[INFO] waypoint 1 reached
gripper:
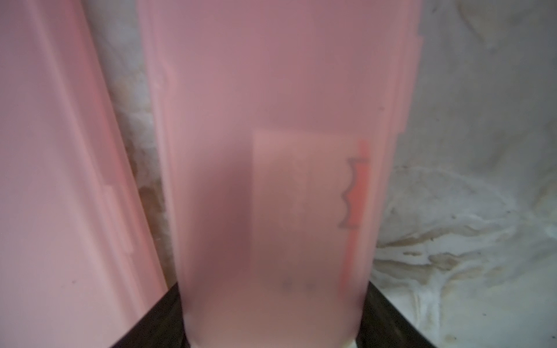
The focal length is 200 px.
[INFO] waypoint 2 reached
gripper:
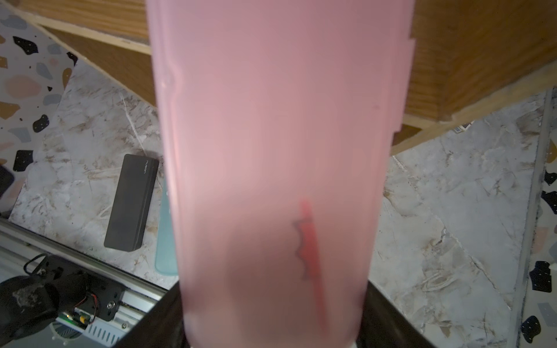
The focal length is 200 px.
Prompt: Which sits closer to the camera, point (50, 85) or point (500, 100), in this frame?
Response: point (500, 100)

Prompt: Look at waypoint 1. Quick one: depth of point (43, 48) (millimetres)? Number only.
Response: 66

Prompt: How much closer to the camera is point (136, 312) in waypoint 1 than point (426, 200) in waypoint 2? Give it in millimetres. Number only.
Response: 312

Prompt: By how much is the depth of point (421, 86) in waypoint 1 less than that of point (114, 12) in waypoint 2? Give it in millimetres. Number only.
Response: 69

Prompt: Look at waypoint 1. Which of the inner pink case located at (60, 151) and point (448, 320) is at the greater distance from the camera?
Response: point (448, 320)

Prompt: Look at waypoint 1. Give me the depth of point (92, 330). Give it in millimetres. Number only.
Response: 102

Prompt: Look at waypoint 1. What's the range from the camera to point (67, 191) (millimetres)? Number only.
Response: 80

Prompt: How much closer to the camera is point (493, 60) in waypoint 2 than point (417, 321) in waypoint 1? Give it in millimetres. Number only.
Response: 20

